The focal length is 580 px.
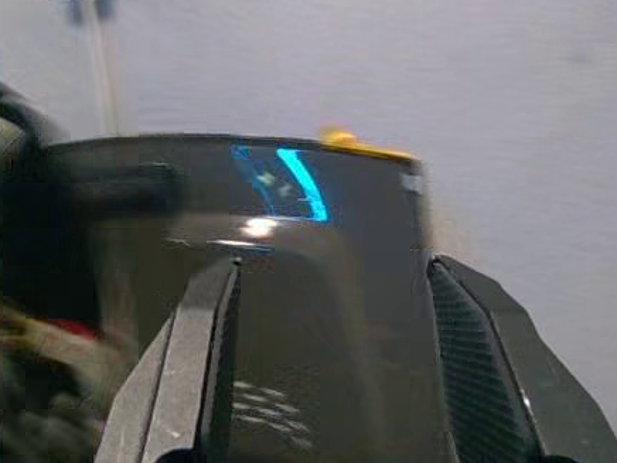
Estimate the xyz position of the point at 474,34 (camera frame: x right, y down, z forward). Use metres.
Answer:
(0.147, -0.175, 0.505)

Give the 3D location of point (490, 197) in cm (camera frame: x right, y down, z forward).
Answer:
(16.2, -3.1, 52.0)

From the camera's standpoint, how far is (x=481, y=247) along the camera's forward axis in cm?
52.2

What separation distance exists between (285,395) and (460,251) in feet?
0.814

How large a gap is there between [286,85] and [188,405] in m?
0.473

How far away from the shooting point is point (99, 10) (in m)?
0.531

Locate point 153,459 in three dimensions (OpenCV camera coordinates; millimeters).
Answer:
(-18, 27, 67)

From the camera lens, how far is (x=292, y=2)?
19.71 inches

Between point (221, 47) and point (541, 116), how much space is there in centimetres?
29.7

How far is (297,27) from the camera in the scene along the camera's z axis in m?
0.505

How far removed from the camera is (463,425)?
0.310 feet

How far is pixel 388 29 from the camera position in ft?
1.643

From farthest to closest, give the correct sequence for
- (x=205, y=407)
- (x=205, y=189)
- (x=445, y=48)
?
(x=445, y=48) > (x=205, y=189) > (x=205, y=407)

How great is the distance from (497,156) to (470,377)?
0.458 meters

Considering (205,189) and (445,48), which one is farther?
(445,48)

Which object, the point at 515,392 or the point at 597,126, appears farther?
the point at 597,126

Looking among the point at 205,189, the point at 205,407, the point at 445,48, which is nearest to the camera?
the point at 205,407

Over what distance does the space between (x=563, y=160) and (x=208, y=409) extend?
511 millimetres

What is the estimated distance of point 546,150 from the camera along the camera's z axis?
1.695 ft

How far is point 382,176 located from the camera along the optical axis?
356 millimetres

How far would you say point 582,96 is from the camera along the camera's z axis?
0.515 metres

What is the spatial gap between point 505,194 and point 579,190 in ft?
0.210

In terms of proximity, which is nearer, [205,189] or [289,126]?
[205,189]
